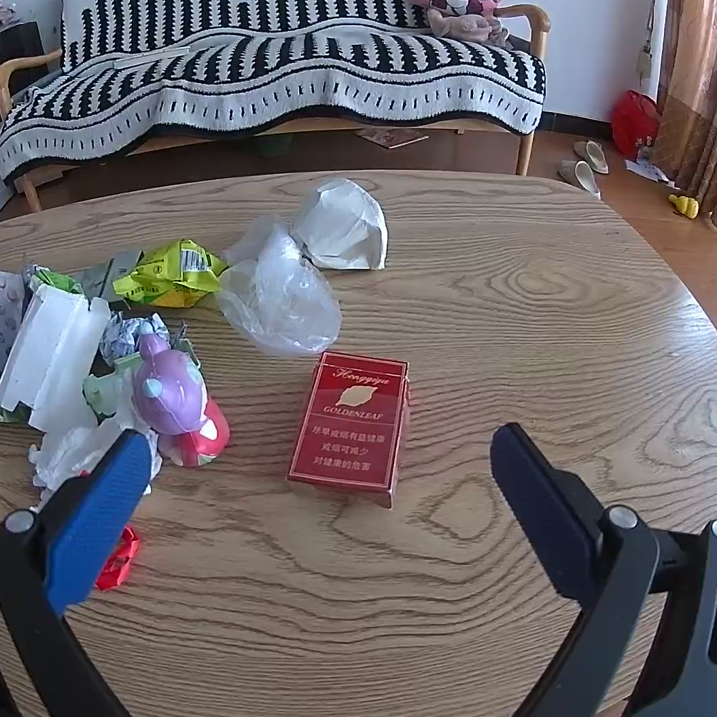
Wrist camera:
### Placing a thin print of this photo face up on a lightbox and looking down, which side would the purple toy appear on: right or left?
Left

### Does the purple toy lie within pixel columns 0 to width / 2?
Yes

